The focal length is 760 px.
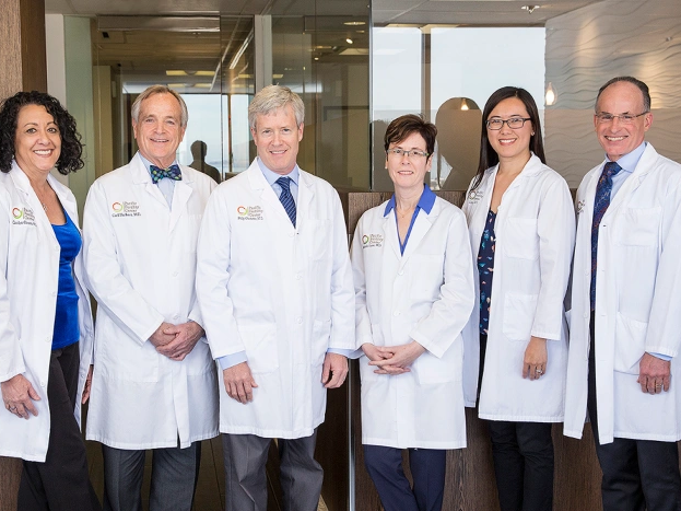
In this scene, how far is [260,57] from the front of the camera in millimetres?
6383

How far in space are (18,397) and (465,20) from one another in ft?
7.78

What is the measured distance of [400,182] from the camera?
267 centimetres

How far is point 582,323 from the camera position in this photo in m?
2.58

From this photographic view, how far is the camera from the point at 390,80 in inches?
126

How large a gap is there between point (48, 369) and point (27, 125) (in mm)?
788

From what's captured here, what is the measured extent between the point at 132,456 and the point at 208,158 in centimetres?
680

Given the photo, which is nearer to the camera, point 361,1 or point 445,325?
point 445,325

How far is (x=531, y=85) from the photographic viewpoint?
136 inches

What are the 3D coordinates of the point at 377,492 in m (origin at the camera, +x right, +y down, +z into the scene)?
(0.14, 0.92, 2.96)

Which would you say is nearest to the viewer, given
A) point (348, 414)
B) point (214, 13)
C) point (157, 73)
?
point (348, 414)

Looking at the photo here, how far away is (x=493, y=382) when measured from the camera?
270 centimetres

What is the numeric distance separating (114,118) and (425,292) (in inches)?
316

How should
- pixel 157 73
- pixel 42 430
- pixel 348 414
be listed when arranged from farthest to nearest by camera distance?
pixel 157 73 > pixel 348 414 > pixel 42 430

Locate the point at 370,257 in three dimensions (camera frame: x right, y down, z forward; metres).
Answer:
(0.11, 0.01, 2.73)

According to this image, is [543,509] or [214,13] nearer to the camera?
[543,509]

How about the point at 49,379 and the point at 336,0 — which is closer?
the point at 49,379

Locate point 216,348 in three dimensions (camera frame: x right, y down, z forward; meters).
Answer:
(-0.40, 0.30, 2.45)

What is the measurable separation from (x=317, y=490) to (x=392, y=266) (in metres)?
0.82

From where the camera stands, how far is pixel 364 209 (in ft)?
9.89

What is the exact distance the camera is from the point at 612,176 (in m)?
2.62

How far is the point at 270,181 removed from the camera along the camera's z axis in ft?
8.53

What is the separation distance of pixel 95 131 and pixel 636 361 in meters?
6.73
